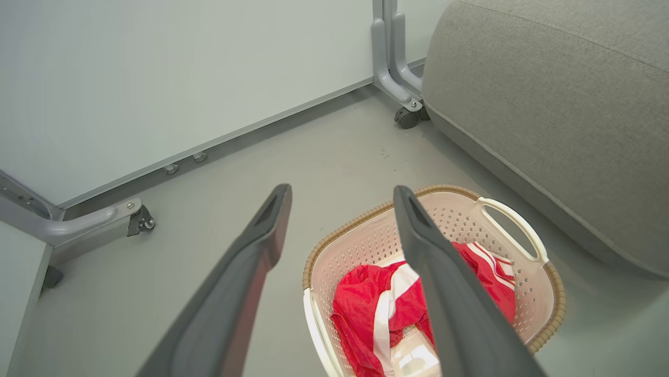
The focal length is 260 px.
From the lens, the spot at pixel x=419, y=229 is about 8 cm away.
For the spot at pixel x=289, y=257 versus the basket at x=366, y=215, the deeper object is the spot at pixel x=289, y=257.
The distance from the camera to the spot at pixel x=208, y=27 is 53 cm.
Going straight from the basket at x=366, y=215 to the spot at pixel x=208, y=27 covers 52 cm.
